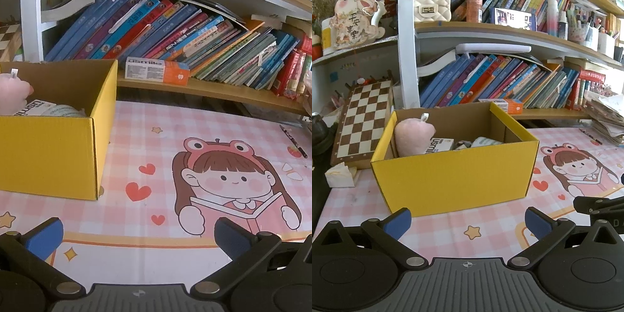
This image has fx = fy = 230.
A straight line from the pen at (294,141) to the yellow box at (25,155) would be 21.1 inches long.
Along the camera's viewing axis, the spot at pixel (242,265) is 2.6 inches out.
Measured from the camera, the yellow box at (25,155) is 9.3 inches away.
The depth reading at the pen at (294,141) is 19.1 inches.
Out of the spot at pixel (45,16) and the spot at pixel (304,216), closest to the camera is the spot at pixel (304,216).
